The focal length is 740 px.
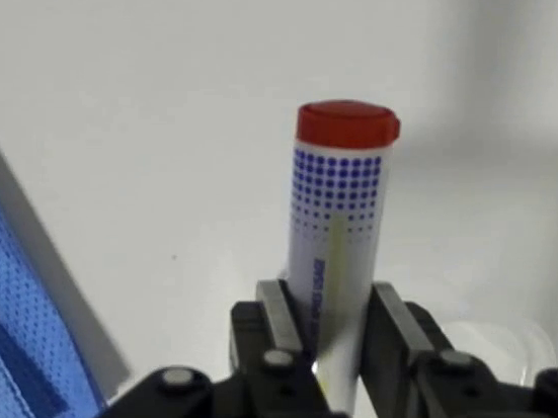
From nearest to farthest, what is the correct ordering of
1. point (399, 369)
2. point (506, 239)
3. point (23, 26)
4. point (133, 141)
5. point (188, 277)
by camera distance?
point (399, 369), point (23, 26), point (133, 141), point (188, 277), point (506, 239)

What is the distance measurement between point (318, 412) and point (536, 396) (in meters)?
0.038

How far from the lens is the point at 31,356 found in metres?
0.271

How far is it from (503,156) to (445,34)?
5.5 centimetres

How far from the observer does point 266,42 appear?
0.259m

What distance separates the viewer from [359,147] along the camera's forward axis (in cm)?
14.6

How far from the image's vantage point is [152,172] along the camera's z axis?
10.35 inches

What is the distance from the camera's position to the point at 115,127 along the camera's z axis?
254 millimetres

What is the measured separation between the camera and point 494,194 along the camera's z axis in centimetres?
30.3

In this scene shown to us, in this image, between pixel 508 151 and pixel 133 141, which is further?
pixel 508 151

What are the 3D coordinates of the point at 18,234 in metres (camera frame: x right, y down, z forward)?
(-0.093, 0.009, 0.257)

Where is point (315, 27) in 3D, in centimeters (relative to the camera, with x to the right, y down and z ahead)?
(1.2, -6.2, 26.1)

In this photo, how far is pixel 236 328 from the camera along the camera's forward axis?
0.147m

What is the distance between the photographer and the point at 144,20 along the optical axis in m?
0.245

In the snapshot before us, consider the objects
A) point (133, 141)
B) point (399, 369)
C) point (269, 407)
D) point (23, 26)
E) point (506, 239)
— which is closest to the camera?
point (269, 407)

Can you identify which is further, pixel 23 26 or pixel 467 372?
pixel 23 26

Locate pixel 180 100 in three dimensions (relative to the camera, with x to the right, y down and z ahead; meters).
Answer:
(-0.034, -0.037, 0.257)

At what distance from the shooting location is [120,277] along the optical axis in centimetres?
27.3

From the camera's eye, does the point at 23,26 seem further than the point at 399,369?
Yes

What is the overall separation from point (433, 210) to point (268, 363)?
185 millimetres

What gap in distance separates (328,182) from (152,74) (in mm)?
122

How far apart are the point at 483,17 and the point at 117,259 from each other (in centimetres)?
15.7

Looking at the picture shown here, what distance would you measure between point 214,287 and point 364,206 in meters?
0.143
